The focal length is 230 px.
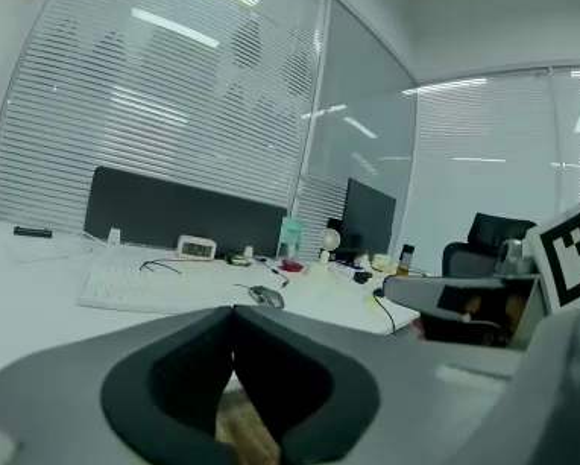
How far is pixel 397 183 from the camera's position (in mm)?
1798

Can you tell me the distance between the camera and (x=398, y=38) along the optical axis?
1597 mm

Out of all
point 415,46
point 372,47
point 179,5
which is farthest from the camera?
point 415,46

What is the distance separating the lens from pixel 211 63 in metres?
0.726

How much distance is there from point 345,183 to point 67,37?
149.1 centimetres

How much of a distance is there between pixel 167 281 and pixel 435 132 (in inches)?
90.76

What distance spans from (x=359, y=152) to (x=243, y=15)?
3.327ft

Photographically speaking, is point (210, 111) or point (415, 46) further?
point (415, 46)

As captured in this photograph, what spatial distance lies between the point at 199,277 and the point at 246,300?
0.532 ft

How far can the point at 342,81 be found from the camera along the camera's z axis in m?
1.205

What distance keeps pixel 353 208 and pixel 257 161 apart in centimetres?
54.4

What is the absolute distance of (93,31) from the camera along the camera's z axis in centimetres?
40.7

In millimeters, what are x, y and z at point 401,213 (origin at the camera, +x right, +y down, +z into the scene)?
(953, -141, 1939)

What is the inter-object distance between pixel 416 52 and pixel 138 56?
255.0 cm

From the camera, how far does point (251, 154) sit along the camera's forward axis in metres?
0.937

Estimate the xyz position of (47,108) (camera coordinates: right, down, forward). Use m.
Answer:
(-0.751, -0.376, 0.397)

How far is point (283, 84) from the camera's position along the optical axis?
3.174 ft

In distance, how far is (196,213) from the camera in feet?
2.551

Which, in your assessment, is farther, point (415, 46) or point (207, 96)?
point (415, 46)

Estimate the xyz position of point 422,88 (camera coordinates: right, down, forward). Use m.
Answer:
(1.345, -1.297, 1.878)

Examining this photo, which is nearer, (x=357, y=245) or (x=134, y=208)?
(x=134, y=208)

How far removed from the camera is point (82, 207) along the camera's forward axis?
55.5cm

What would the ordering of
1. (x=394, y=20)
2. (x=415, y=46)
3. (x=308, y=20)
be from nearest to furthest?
1. (x=308, y=20)
2. (x=394, y=20)
3. (x=415, y=46)
